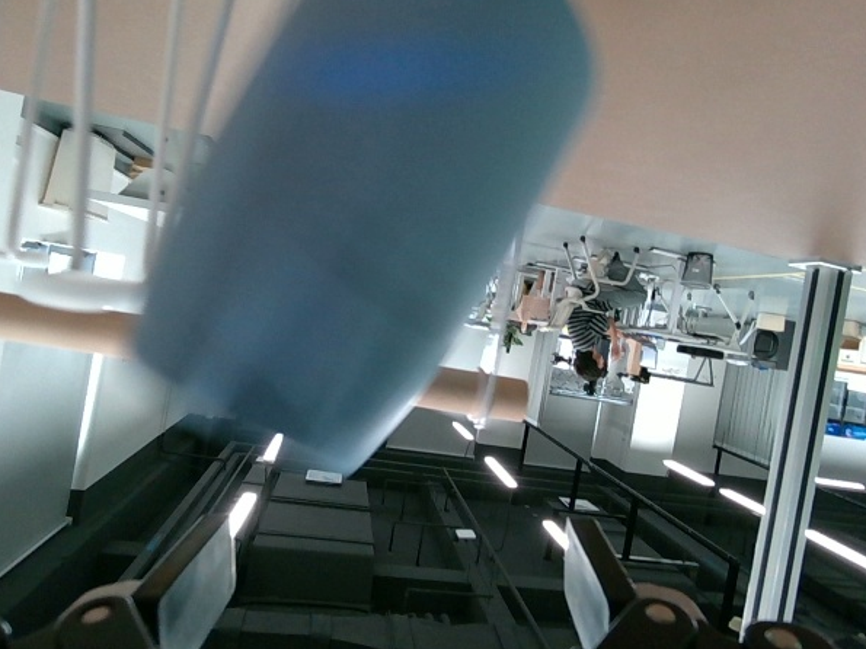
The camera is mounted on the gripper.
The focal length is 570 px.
How much more forward travel do the fingers need to be level with the rack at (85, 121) in m? Answer in JSON.
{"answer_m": 0.213}
How far should the hand move laterally to line up with the rack in m? Answer in JSON. Positive means left.
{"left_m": 0.219}
Across and up/down, how far is the light wooden dowel from where the TCP is pointing in m? Answer in JSON. Positive means left and down.
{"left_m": 0.103, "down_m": -0.061}
What lateral and vertical jog brings the TCP onto the line toward the tapered light-blue plastic cup in m? Answer in JSON. Use signs: + is left and down.
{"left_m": 0.002, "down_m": -0.088}
